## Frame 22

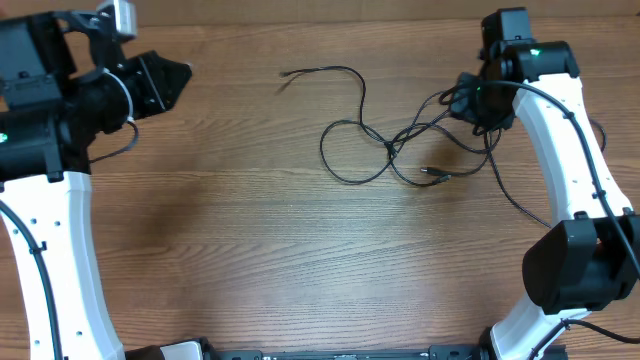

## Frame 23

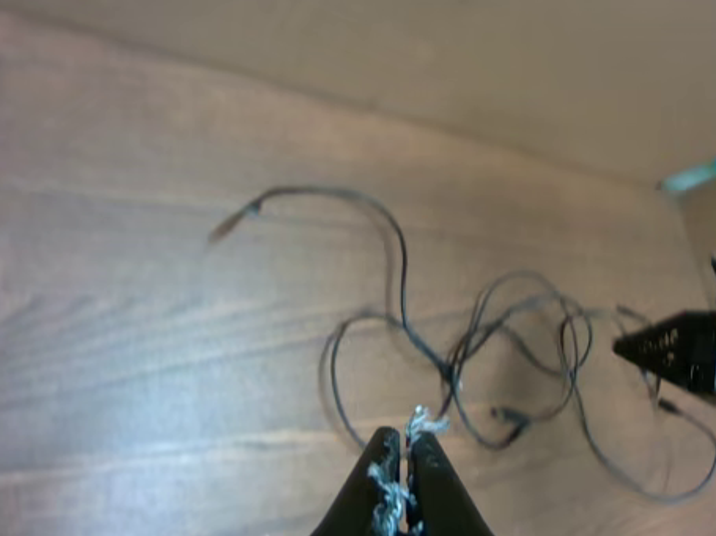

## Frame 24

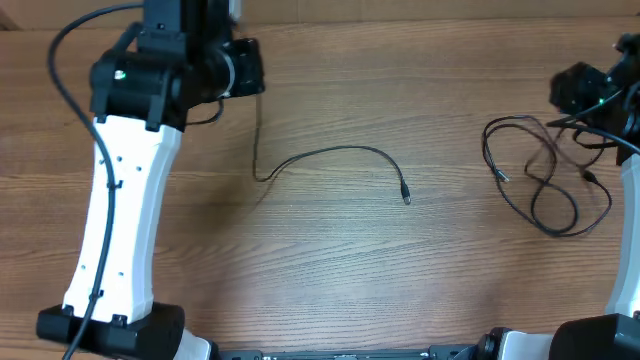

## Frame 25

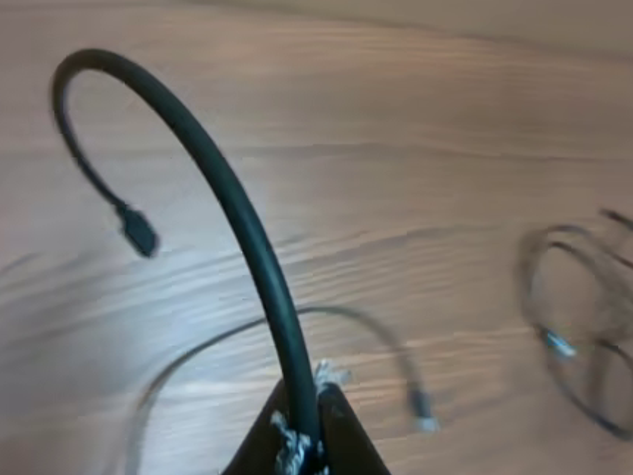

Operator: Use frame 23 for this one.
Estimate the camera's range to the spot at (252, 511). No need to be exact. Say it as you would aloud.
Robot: Forty-three centimetres
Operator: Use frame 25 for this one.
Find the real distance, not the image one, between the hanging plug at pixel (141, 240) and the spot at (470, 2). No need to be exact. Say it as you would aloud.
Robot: Forty-seven centimetres
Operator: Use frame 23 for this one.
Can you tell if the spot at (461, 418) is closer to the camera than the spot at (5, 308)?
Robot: No
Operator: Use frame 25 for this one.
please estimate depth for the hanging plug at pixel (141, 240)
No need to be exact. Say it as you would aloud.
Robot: Forty centimetres
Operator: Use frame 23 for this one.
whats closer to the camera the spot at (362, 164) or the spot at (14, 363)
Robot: The spot at (14, 363)
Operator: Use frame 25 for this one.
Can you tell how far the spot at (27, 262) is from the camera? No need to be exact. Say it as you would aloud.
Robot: Thirty-eight centimetres
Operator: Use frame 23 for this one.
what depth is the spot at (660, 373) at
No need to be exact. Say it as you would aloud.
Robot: Forty-one centimetres
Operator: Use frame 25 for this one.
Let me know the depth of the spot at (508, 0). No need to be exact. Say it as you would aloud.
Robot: Fifty-eight centimetres
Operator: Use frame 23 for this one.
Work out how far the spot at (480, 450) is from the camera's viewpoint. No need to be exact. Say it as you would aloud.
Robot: Fifty-six centimetres
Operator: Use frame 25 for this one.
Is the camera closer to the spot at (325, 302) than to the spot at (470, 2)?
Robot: Yes
